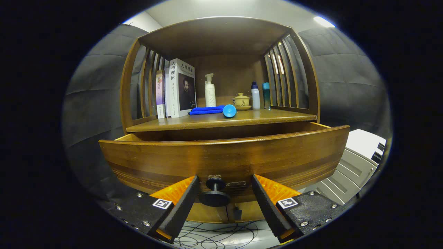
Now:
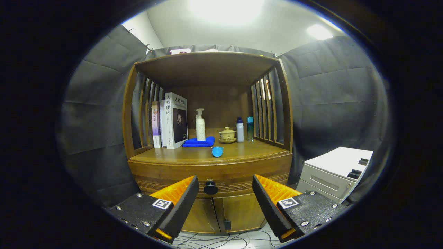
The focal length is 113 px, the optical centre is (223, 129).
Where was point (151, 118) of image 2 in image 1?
[154, 87]
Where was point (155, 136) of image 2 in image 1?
[159, 105]
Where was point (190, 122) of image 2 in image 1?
[199, 90]
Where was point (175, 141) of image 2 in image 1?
[181, 108]
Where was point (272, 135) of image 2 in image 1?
[293, 102]
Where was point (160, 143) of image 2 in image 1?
[164, 113]
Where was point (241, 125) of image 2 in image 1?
[256, 90]
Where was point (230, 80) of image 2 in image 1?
[241, 47]
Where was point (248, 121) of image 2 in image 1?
[264, 87]
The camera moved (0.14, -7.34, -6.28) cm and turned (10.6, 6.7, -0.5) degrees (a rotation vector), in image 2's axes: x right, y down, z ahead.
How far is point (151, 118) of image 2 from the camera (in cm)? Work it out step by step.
Match in image 1: (154, 87)
Lens distortion: too large to triangulate
Depth: about 43.1 cm
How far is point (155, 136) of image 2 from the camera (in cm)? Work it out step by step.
Match in image 1: (159, 105)
Lens distortion: too large to triangulate
Depth: about 43.8 cm
